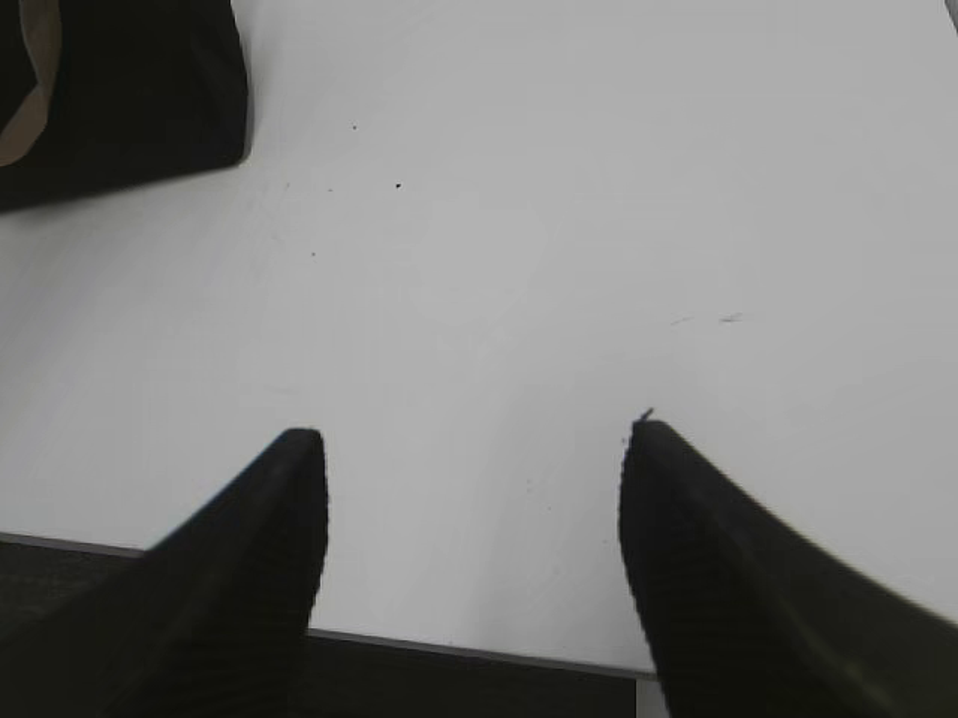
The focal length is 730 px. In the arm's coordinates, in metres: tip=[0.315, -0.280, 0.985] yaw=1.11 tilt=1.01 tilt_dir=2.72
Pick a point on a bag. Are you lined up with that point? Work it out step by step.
Bag: pixel (120, 89)
Where the gripper would land if lowered vertically: (497, 693)
Error right in the image ≈ -0.210 m
Error up in the image ≈ 0.315 m
Image right, in the arm's axes = (cos(yaw), sin(yaw)) = (cos(1.11), sin(1.11)) = (0.445, 0.896)
Image up, in the arm's axes = (-sin(yaw), cos(yaw)) = (-0.896, 0.445)
Move = error right * image right + error up * image up = -0.210 * (0.445, 0.896) + 0.315 * (-0.896, 0.445) = (-0.376, -0.048) m
Goal = tip + move = (0.315, -0.280) + (-0.376, -0.048) = (-0.061, -0.328) m
Distance to move = sqrt((-0.376)^2 + (-0.048)^2) = 0.379 m
Lined up (within 0.02 m)? 0.379 >= 0.02, so no
